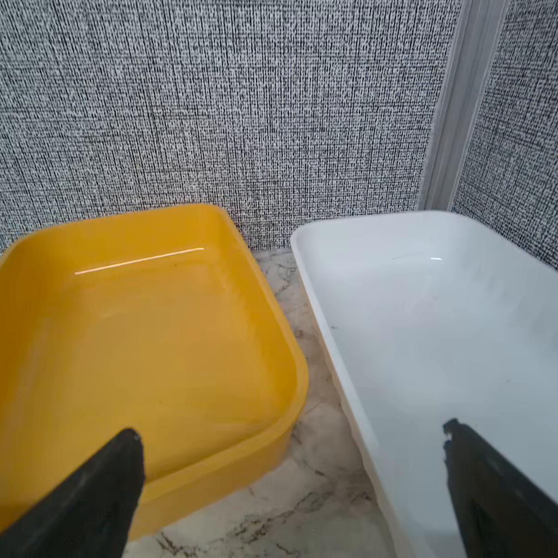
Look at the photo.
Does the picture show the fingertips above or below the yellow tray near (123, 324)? below
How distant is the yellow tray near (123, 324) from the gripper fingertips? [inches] ~12.9 in
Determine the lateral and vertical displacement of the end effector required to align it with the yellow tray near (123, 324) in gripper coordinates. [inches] 7.8 in to the left and 4.9 in down
